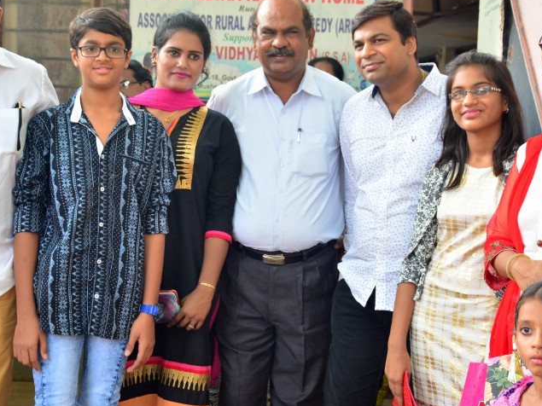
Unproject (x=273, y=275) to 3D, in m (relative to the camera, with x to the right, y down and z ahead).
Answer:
(0.01, 0.28, 3.27)

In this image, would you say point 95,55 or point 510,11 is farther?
point 510,11

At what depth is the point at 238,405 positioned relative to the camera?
3321 mm

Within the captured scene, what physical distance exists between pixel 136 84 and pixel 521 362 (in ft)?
10.7

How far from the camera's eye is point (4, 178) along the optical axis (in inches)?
118

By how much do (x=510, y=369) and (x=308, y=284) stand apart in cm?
92

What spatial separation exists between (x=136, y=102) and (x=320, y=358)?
1239 millimetres

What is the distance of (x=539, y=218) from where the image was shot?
2.64 meters

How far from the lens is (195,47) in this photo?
3.21 meters

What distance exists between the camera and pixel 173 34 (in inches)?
125

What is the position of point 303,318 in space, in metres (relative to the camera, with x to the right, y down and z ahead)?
(0.13, 0.45, 3.29)

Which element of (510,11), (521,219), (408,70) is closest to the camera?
(521,219)

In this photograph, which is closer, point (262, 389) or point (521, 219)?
point (521, 219)

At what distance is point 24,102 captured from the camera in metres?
3.13

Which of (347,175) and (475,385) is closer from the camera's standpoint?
(475,385)

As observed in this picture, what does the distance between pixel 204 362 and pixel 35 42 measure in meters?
4.56

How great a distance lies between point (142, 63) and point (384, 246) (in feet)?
13.3

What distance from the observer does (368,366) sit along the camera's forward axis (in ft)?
10.6

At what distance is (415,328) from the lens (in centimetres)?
310

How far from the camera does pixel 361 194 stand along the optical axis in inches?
129

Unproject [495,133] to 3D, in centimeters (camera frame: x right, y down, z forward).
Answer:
(80, -25, 303)

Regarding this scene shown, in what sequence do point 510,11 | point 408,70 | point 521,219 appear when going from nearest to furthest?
point 521,219 < point 408,70 < point 510,11
